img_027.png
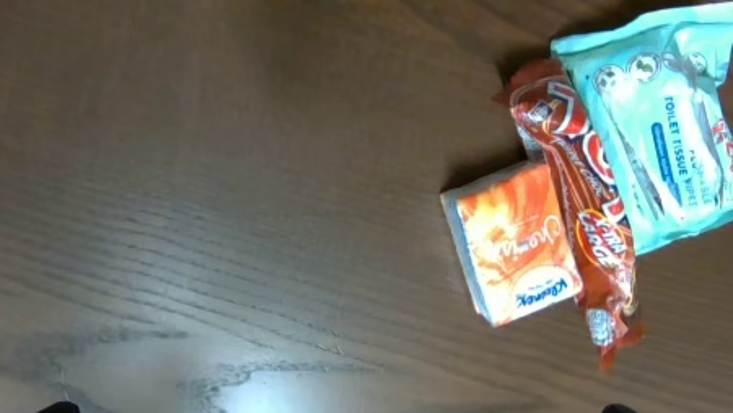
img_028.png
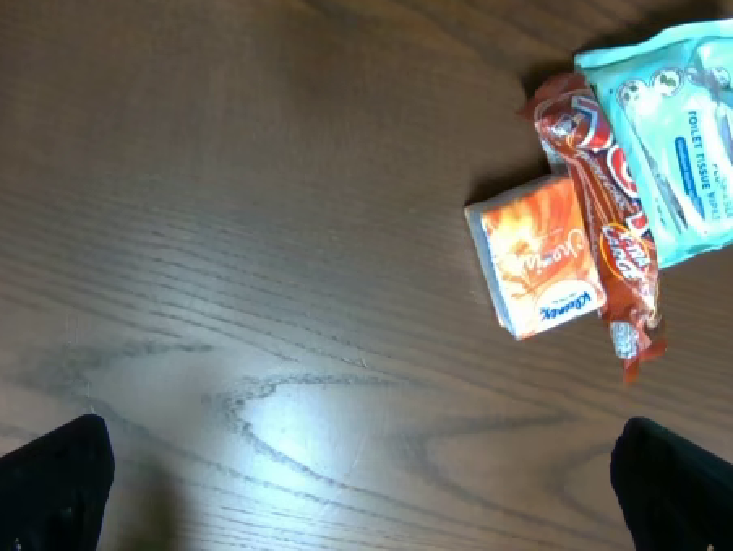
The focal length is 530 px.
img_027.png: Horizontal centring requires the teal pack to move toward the left.
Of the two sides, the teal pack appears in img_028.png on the right.
